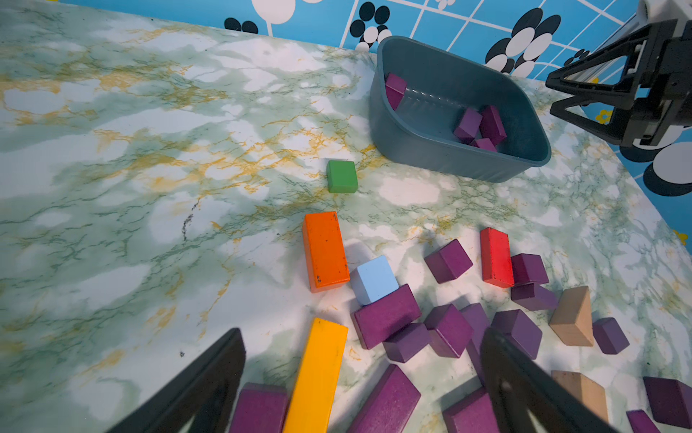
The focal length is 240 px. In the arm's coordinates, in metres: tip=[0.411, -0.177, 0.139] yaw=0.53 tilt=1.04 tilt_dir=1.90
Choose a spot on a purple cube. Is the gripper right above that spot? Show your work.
Purple cube: pixel (448, 262)
Where the gripper would land: (312, 348)
Gap right in the picture ≈ 0.125 m
Gap up in the picture ≈ 0.071 m
Picture right, in the arm's axes = (cos(yaw), sin(yaw)) = (cos(0.53), sin(0.53)) = (0.863, 0.506)
Picture up, in the arm's axes = (-sin(yaw), cos(yaw)) = (-0.506, 0.863)
Move = gap right * picture right + gap up * picture up = 0.125 * (0.863, 0.506) + 0.071 * (-0.506, 0.863) = (0.072, 0.125) m
New position = tip + move = (0.411, -0.177) + (0.072, 0.125) = (0.483, -0.052) m
Distance to move = sqrt(0.072^2 + 0.125^2) = 0.144 m
Lined up (within 0.02 m)? 0.144 >= 0.02, so no
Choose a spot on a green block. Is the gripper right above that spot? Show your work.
Green block: pixel (342, 178)
Where the gripper would land: (312, 348)
Gap right in the picture ≈ 0.017 m
Gap up in the picture ≈ 0.150 m
Picture right, in the arm's axes = (cos(yaw), sin(yaw)) = (cos(0.53), sin(0.53)) = (0.863, 0.506)
Picture up, in the arm's axes = (-sin(yaw), cos(yaw)) = (-0.506, 0.863)
Move = gap right * picture right + gap up * picture up = 0.017 * (0.863, 0.506) + 0.150 * (-0.506, 0.863) = (-0.061, 0.138) m
New position = tip + move = (0.411, -0.177) + (-0.061, 0.138) = (0.350, -0.039) m
Distance to move = sqrt((-0.061)^2 + 0.138^2) = 0.151 m
Lined up (within 0.02 m)? 0.151 >= 0.02, so no
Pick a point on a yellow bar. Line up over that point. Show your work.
Yellow bar: pixel (320, 366)
Where the gripper would land: (312, 348)
Gap right in the picture ≈ 0.007 m
Gap up in the picture ≈ -0.010 m
Picture right, in the arm's axes = (cos(yaw), sin(yaw)) = (cos(0.53), sin(0.53)) = (0.863, 0.506)
Picture up, in the arm's axes = (-sin(yaw), cos(yaw)) = (-0.506, 0.863)
Move = gap right * picture right + gap up * picture up = 0.007 * (0.863, 0.506) + (-0.010) * (-0.506, 0.863) = (0.011, -0.005) m
New position = tip + move = (0.411, -0.177) + (0.011, -0.005) = (0.422, -0.182) m
Distance to move = sqrt(0.011^2 + (-0.005)^2) = 0.012 m
Lined up already (within 0.02 m)? 0.012 < 0.02, so yes
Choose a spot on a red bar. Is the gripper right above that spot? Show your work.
Red bar: pixel (496, 257)
Where the gripper would land: (312, 348)
Gap right in the picture ≈ 0.203 m
Gap up in the picture ≈ 0.087 m
Picture right, in the arm's axes = (cos(yaw), sin(yaw)) = (cos(0.53), sin(0.53)) = (0.863, 0.506)
Picture up, in the arm's axes = (-sin(yaw), cos(yaw)) = (-0.506, 0.863)
Move = gap right * picture right + gap up * picture up = 0.203 * (0.863, 0.506) + 0.087 * (-0.506, 0.863) = (0.131, 0.178) m
New position = tip + move = (0.411, -0.177) + (0.131, 0.178) = (0.542, 0.001) m
Distance to move = sqrt(0.131^2 + 0.178^2) = 0.221 m
Lined up (within 0.02 m)? 0.221 >= 0.02, so no
